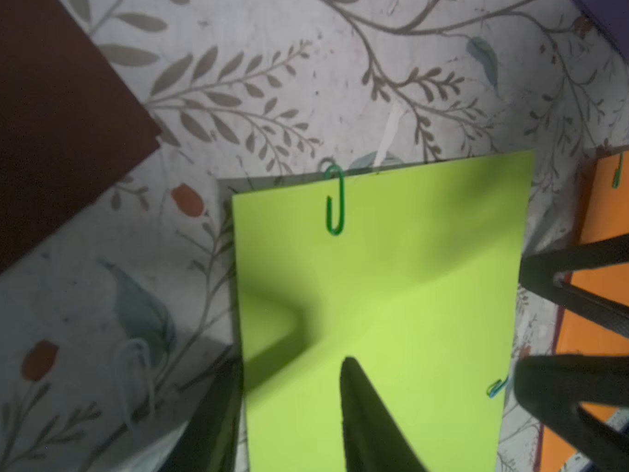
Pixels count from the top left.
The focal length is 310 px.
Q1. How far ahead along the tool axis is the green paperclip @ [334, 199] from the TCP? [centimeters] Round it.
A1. The gripper's remaining advance to be level with the green paperclip @ [334, 199] is 3 centimetres.

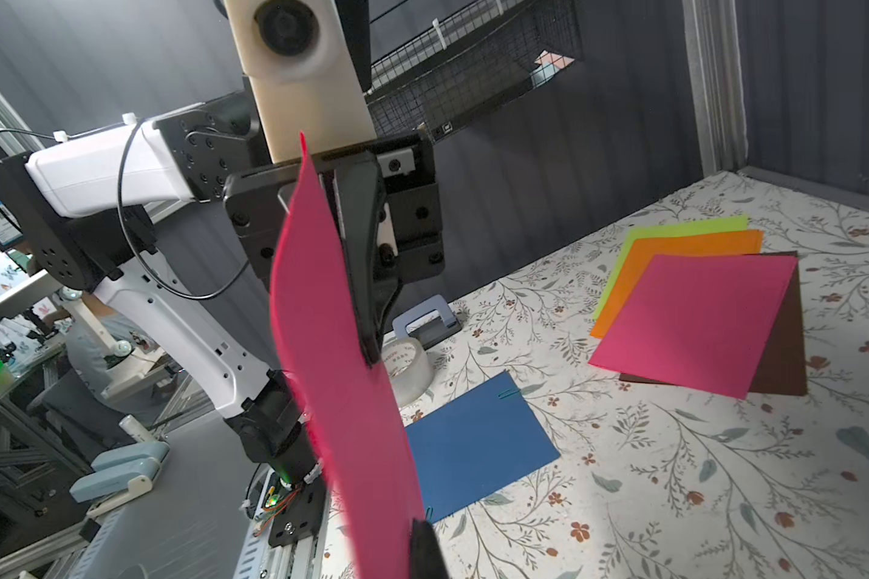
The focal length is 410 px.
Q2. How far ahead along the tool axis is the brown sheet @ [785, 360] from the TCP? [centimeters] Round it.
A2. The gripper's remaining advance to be level with the brown sheet @ [785, 360] is 26 centimetres.

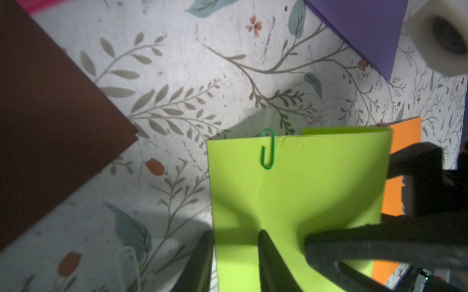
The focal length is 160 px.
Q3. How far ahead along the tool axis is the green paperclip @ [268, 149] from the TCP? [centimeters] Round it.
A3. The gripper's remaining advance to be level with the green paperclip @ [268, 149] is 2 centimetres.

